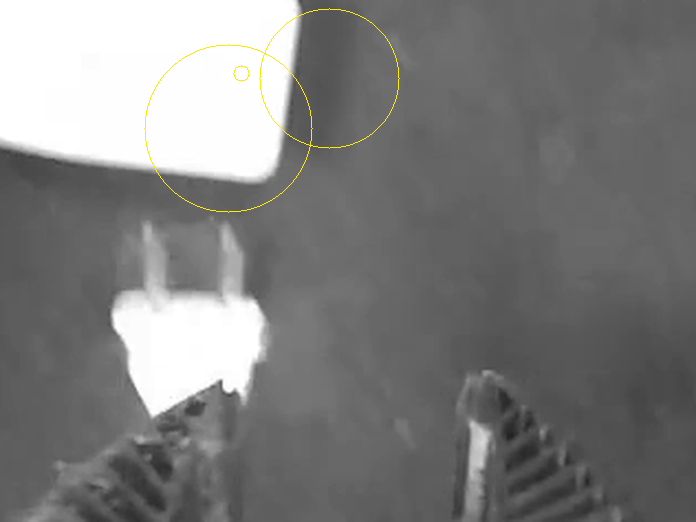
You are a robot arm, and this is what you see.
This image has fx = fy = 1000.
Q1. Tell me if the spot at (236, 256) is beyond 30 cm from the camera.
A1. No.

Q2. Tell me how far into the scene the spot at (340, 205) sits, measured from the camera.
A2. 17.1 cm.

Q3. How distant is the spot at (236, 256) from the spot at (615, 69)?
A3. 7.0 cm.

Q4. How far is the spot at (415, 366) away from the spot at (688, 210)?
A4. 5.4 cm.

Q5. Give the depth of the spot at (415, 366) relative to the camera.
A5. 18.0 cm.

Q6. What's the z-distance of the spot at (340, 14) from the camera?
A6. 16.3 cm.

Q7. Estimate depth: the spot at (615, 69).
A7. 16.7 cm.

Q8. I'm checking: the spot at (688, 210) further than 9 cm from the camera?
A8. Yes.

